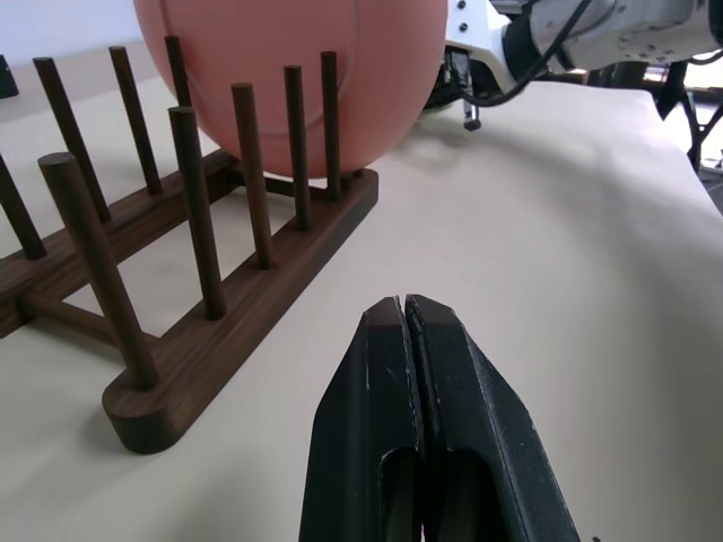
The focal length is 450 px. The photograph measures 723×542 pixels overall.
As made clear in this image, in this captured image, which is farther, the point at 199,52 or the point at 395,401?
the point at 199,52

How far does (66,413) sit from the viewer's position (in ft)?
0.53

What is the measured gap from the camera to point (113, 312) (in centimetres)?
13.4

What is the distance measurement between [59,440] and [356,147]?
0.20 meters

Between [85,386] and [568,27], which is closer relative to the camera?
[85,386]

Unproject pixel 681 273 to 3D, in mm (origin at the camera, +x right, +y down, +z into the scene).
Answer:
(178, 0, 244)

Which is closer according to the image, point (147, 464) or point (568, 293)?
point (147, 464)

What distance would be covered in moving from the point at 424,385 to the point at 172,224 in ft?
0.80

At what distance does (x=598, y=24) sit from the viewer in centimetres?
32.0

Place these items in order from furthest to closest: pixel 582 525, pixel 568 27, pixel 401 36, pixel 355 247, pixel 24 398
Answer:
1. pixel 568 27
2. pixel 355 247
3. pixel 401 36
4. pixel 24 398
5. pixel 582 525

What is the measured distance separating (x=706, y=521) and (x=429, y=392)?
0.13 meters

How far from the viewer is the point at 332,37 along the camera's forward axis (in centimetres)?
22.1

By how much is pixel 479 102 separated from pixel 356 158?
0.18 m

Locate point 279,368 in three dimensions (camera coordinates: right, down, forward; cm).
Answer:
(-3.3, 3.9, 18.1)

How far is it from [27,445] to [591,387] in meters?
0.21

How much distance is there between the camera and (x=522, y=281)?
23.4 centimetres

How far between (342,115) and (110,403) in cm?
17.9

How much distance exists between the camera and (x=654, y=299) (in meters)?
0.23

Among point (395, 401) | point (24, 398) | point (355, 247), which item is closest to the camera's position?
point (395, 401)

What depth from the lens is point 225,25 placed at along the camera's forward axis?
0.24 metres

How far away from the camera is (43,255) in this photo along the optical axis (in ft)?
0.71

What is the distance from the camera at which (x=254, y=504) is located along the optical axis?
13.6 cm

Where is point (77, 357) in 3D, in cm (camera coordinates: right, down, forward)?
(-11.8, 3.5, 18.3)
